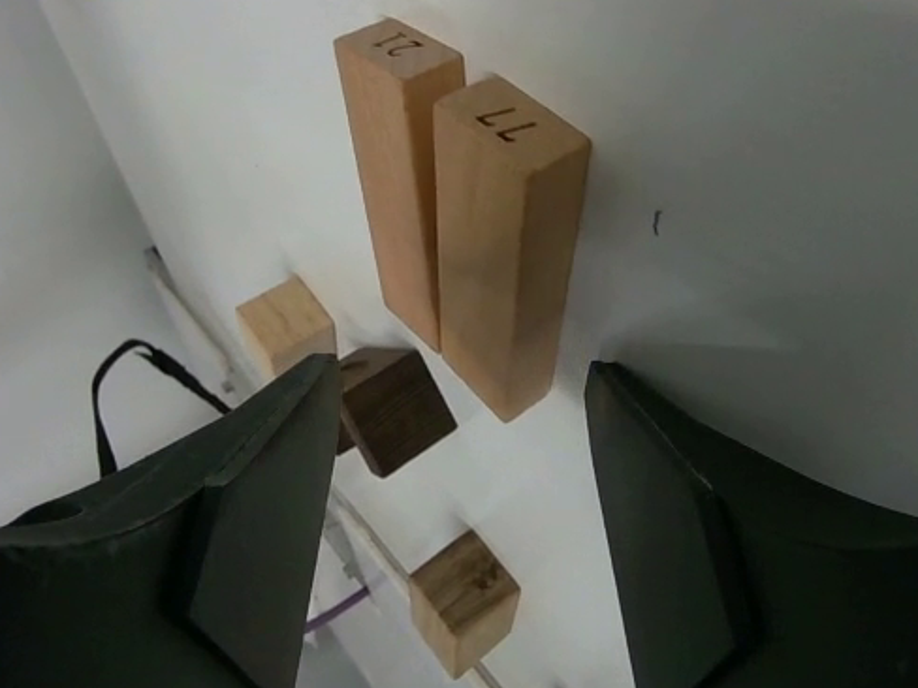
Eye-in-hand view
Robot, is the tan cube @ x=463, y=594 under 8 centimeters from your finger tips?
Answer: No.
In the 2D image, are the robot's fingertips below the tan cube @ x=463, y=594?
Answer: No.
